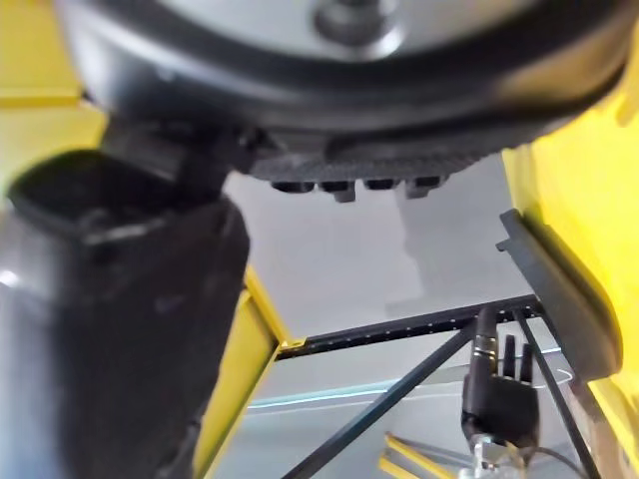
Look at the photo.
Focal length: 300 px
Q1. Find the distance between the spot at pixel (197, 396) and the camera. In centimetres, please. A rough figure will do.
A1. I'd estimate 7 centimetres.

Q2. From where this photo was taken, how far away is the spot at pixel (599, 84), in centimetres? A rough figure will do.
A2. About 5 centimetres from the camera.

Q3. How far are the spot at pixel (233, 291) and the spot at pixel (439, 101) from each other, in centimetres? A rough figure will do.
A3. Estimated: 6 centimetres.

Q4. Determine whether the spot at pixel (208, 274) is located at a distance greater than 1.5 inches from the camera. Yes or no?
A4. yes

